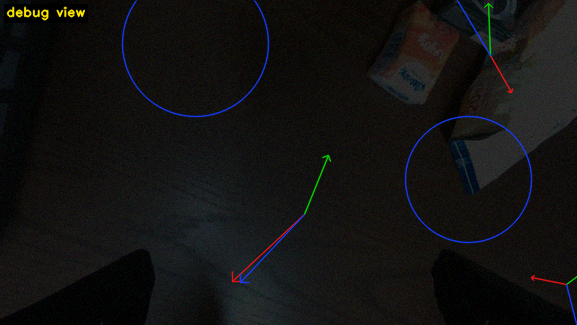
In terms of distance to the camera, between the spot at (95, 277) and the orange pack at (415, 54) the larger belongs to the orange pack at (415, 54).
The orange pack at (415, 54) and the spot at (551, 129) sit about 0.146 metres from each other.
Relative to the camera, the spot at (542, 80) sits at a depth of 0.250 metres.
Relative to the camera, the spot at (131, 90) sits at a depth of 0.250 metres.
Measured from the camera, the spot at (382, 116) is 0.286 metres away.
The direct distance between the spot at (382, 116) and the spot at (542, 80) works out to 0.134 metres.
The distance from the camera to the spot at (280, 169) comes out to 0.279 metres.
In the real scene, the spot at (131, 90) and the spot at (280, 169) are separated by 0.148 metres, point to point.
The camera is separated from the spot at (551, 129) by 0.262 metres.
